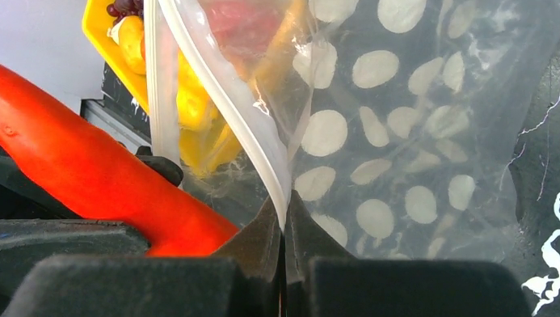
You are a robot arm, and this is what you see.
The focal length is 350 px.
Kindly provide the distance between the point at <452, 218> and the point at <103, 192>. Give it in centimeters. 30.0
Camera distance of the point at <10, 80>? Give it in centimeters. 11.4
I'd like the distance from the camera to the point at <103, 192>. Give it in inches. 4.9
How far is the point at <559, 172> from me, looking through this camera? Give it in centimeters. 27.1
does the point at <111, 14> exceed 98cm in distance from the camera Nope
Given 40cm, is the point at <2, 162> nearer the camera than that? Yep
